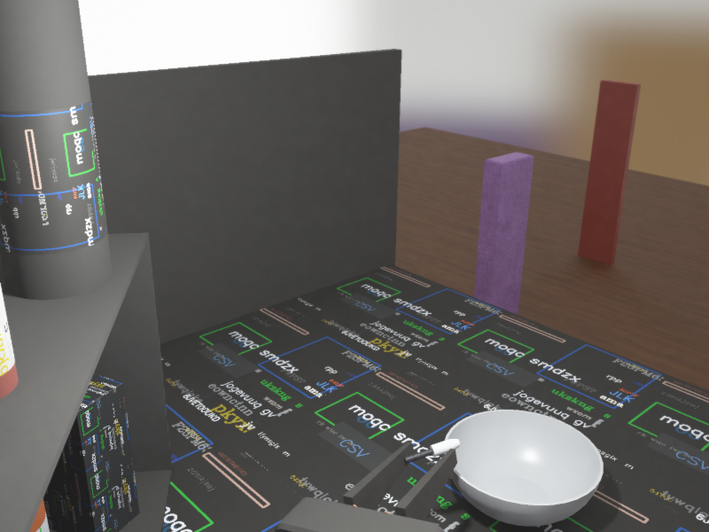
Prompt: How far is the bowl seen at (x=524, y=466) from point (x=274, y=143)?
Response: 64.6 cm.

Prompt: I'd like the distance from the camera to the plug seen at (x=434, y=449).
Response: 73.1 cm.

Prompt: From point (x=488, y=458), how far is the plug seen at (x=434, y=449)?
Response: 17.3 cm.

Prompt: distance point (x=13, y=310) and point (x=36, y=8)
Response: 23.3 cm.

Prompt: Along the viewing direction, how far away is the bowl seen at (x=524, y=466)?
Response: 87.3 cm.

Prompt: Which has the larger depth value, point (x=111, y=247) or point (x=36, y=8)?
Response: Point (x=111, y=247).

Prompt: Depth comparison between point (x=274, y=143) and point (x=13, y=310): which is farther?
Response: Point (x=274, y=143).

